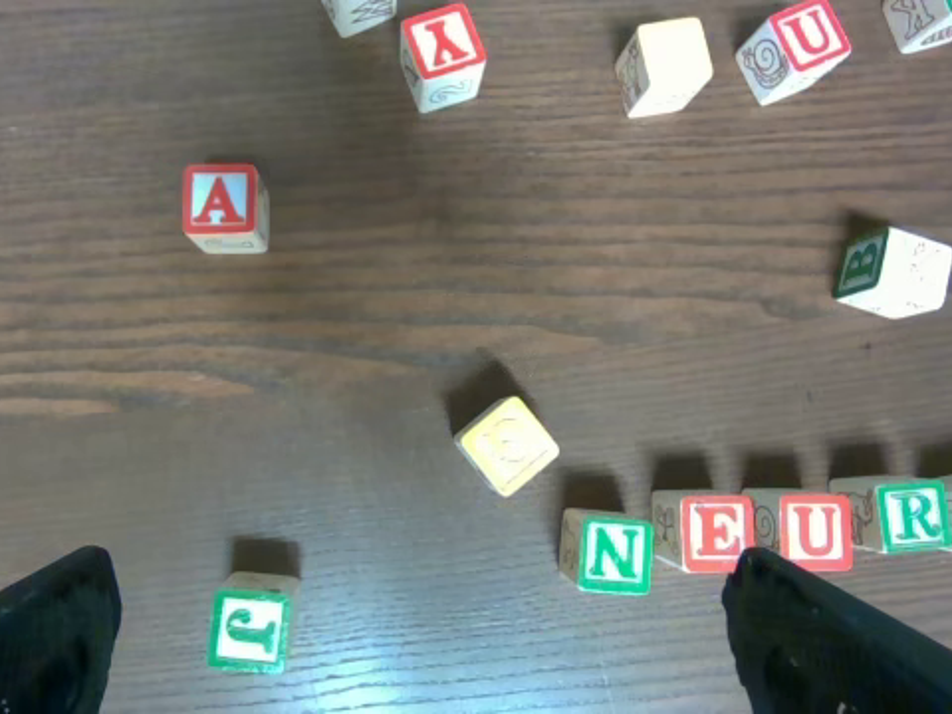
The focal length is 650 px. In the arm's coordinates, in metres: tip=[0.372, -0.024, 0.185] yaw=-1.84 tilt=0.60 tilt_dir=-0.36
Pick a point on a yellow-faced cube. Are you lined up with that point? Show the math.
Yellow-faced cube: at (506, 445)
Where the gripper would land if lowered straight down: (387, 496)
Error right in the picture ~ 0.047 m
Error up in the picture ~ 0.022 m
Picture right, in the arm's axes = (cos(yaw), sin(yaw)) = (cos(-1.84), sin(-1.84)) = (-0.266, -0.964)
Picture up, in the arm's axes = (-sin(yaw), cos(yaw)) = (0.964, -0.266)
Move = error right * picture right + error up * picture up = 0.047 * (-0.266, -0.964) + 0.022 * (0.964, -0.266) = (0.009, -0.051) m
Target = tip + move = (0.372, -0.024) + (0.009, -0.051) = (0.381, -0.075) m
Length of the move = sqrt(0.009**2 + (-0.051)**2) = 0.052 m
Lined up (within 0.02 m)? 0.052 >= 0.02, so no
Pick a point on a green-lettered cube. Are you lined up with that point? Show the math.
Green-lettered cube: at (603, 548)
Where the gripper would land if lowered straight down: (387, 496)
Error right in the picture ~ 0.086 m
Error up in the picture ~ -0.018 m
Picture right, in the arm's axes = (cos(yaw), sin(yaw)) = (cos(-1.84), sin(-1.84)) = (-0.266, -0.964)
Picture up, in the arm's axes = (-sin(yaw), cos(yaw)) = (0.964, -0.266)
Move = error right * picture right + error up * picture up = 0.086 * (-0.266, -0.964) + (-0.018) * (0.964, -0.266) = (-0.040, -0.078) m
Target = tip + move = (0.372, -0.024) + (-0.040, -0.078) = (0.332, -0.102) m
Length of the move = sqrt((-0.040)**2 + (-0.078)**2) = 0.088 m
Lined up (within 0.02 m)? 0.088 >= 0.02, so no
